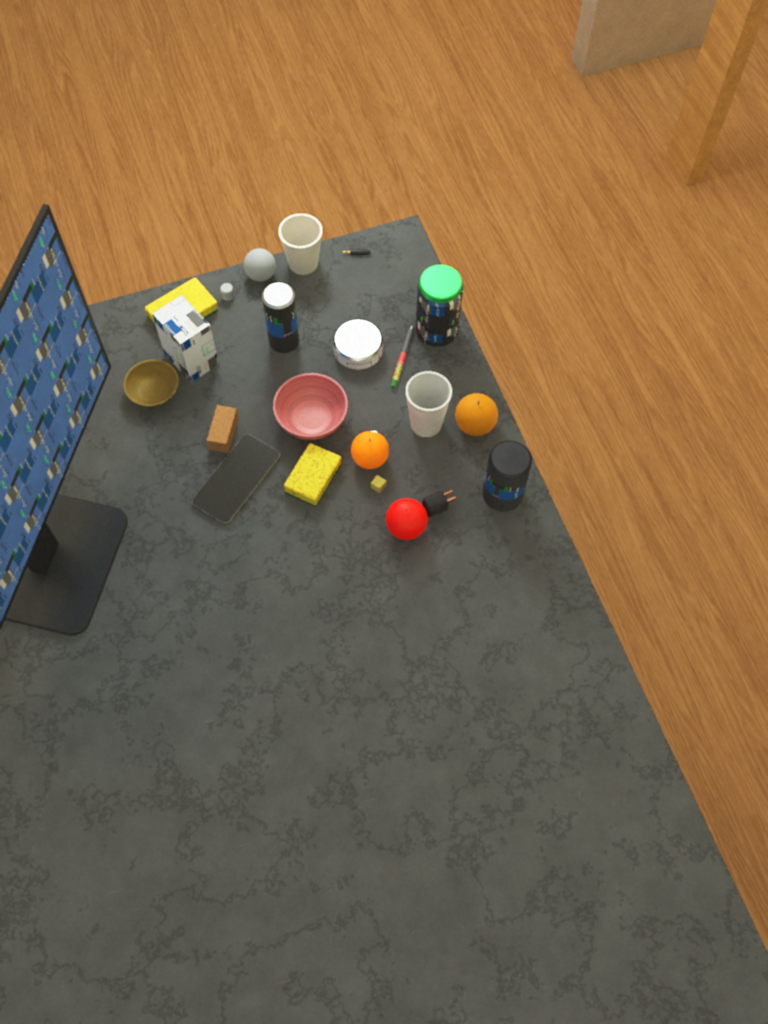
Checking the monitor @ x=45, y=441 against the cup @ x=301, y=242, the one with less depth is the monitor.
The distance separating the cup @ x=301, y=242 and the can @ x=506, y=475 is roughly 2.1 ft.
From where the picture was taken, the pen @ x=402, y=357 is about 6.2 ft away.
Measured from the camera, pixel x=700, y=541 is 8.1 ft away.
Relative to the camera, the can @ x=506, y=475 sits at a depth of 5.4 ft.
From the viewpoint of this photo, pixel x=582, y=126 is 9.9 ft away.
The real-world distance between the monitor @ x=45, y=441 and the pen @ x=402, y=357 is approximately 2.1 ft.
